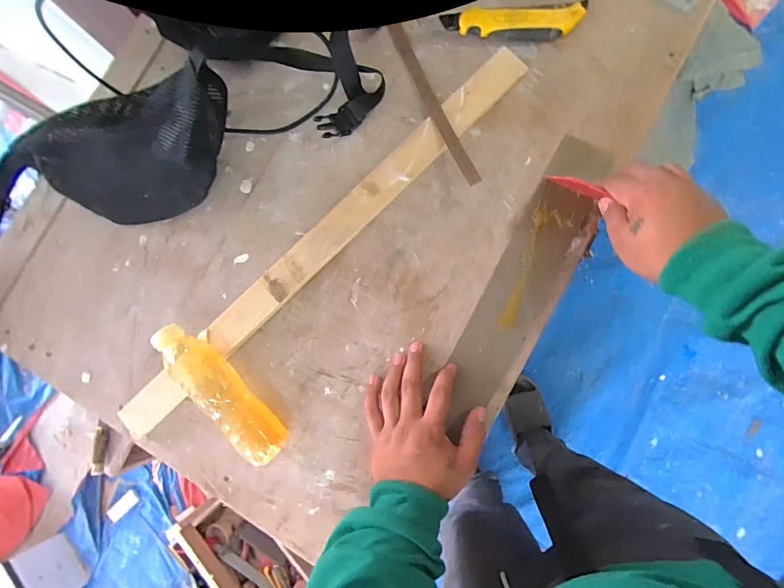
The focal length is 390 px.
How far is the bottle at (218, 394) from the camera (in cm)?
43.6
